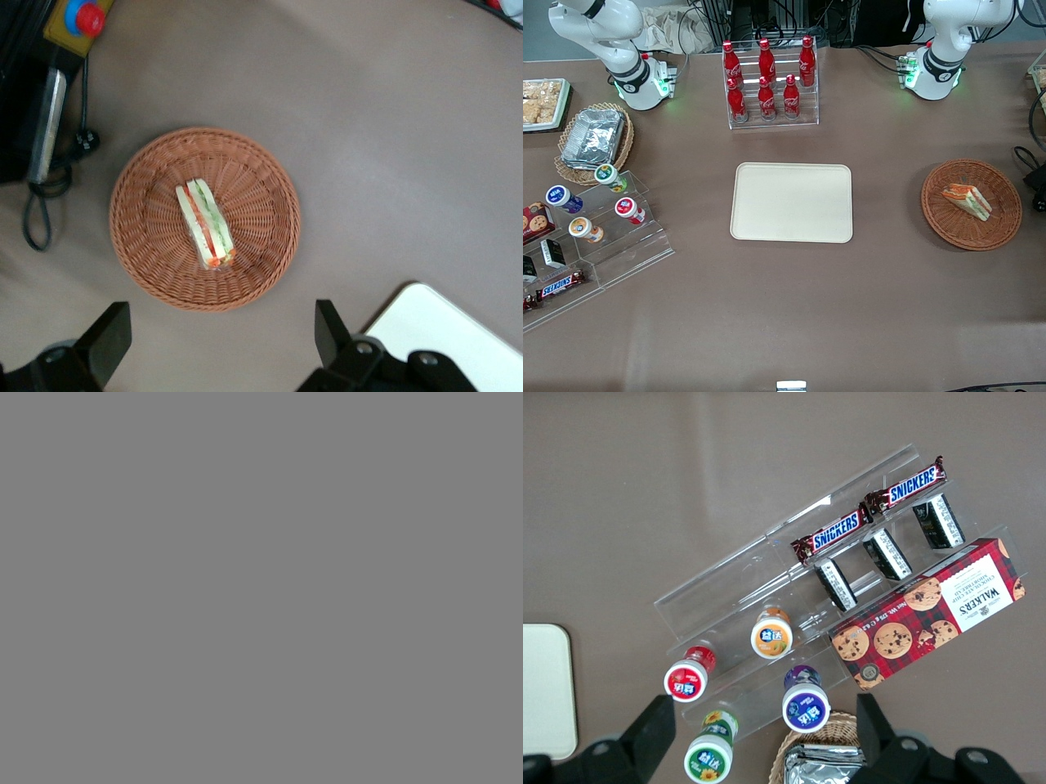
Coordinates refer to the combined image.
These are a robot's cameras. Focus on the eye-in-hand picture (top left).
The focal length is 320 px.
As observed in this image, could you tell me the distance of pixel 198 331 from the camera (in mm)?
577

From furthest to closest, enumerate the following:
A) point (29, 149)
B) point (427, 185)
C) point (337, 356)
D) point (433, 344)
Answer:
point (433, 344) → point (427, 185) → point (29, 149) → point (337, 356)

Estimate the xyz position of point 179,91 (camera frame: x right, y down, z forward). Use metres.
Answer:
(-0.134, -0.175, 0.506)

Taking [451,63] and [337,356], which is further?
[451,63]

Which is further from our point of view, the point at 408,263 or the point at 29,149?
the point at 408,263

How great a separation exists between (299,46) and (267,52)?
5.2 cm

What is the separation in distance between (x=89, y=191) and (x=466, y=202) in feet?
2.122

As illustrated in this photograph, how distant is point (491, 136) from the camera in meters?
0.532

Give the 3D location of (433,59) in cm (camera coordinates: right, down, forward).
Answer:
(27.4, -22.8, 50.9)

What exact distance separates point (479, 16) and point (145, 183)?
0.593 meters

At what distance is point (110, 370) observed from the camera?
122mm

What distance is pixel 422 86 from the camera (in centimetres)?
51.5

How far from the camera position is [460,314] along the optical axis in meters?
0.584

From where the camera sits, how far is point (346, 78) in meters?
0.510

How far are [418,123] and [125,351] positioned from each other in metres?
0.538

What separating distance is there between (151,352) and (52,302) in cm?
19.6

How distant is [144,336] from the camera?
1.889ft

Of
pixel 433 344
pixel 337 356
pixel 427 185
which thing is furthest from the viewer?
pixel 433 344

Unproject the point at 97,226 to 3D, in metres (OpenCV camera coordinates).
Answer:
(-0.284, 0.045, 0.540)

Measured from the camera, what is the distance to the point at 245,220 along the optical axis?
1.739 feet

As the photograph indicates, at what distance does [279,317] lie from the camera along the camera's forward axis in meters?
0.577

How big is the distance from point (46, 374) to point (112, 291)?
1.719 feet
